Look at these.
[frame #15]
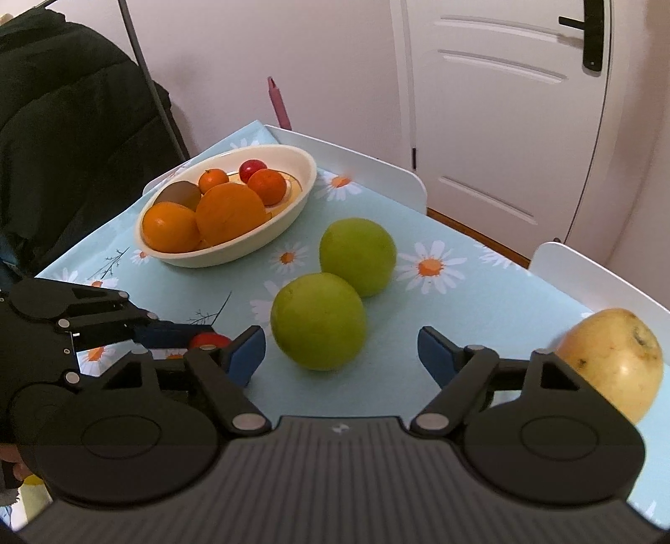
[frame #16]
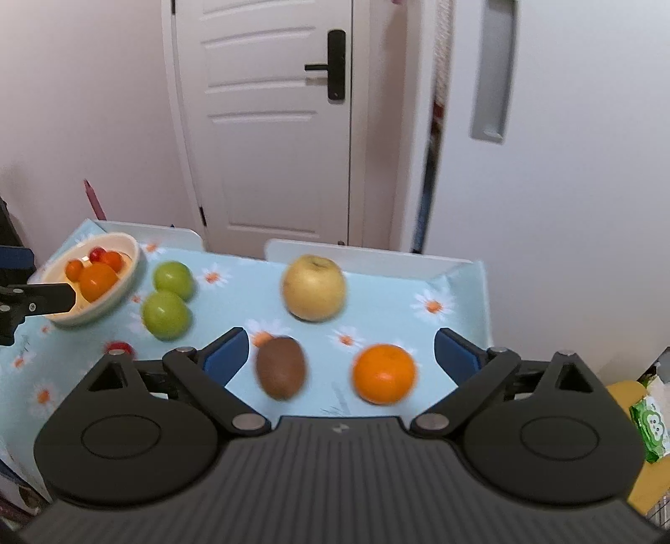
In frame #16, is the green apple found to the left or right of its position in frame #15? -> left
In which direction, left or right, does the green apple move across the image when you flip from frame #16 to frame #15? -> right
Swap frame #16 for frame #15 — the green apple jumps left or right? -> right
